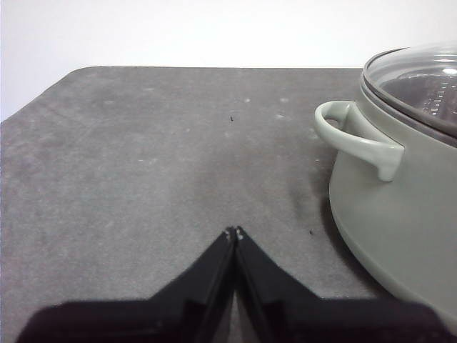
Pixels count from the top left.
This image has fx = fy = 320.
Is the target, the steamer at (x=400, y=214), left or right of where the fingers are?
Answer:
Right
How far is the lid at (x=418, y=78) from the tool's pointing line, up or down, in the wrist camera image?
Answer:
0.047 m up
Please estimate how far the lid at (x=418, y=78) lies ahead of the gripper tips along its pointing axis.
Answer:
Around 0.195 m
Depth estimate for the steamer at (x=400, y=214), please.
Answer:
Around 0.204 m
